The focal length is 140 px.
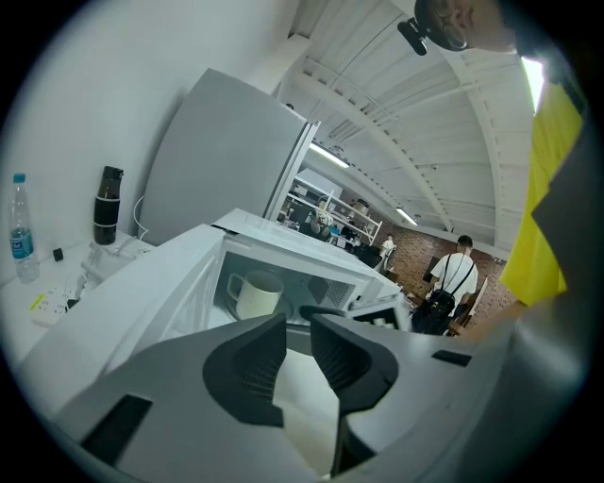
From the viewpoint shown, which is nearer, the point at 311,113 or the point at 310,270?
the point at 310,270

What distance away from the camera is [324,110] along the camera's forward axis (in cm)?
194.6

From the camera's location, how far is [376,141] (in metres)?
1.866

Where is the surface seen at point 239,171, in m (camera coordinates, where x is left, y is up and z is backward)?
(0.248, 0.278, -0.500)

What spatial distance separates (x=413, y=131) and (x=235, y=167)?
2.461 meters

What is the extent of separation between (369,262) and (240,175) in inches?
122.25

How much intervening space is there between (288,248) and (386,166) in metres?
3.548

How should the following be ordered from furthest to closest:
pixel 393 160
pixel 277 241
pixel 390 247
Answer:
pixel 390 247, pixel 393 160, pixel 277 241

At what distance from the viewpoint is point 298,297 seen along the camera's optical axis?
476 millimetres

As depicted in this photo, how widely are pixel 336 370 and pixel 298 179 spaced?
11.306 feet

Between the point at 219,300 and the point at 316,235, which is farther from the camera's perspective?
the point at 316,235

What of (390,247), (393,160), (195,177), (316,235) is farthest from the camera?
(390,247)

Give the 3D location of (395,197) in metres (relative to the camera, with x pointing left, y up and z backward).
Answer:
(-2.917, 1.397, -3.918)

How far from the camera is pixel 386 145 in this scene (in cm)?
187.7

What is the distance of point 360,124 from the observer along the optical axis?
1.696 m

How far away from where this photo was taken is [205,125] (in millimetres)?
384

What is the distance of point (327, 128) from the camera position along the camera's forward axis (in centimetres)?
242.2

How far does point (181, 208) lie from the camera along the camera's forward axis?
45.0 centimetres

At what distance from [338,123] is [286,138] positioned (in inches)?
96.75

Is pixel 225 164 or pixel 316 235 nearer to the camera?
pixel 225 164

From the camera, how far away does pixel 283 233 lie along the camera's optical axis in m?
0.344

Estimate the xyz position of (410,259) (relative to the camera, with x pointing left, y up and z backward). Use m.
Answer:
(-3.669, -0.608, -4.210)

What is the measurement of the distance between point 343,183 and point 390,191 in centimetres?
146.0
